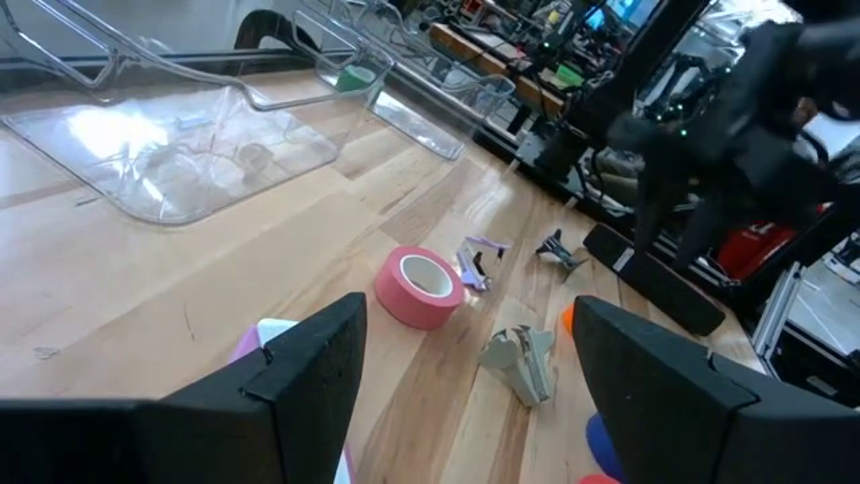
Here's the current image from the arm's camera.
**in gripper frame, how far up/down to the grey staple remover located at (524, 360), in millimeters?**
Down: 124 mm

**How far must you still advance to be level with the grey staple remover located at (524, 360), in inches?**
6.4 in

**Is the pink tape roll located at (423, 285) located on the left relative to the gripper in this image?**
Yes

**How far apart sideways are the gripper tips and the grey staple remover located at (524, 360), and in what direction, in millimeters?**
Right: 54 mm

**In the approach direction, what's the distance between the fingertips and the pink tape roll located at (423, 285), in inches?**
7.8 in

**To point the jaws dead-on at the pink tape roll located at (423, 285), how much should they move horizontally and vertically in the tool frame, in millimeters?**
Left: 18 mm / down: 82 mm

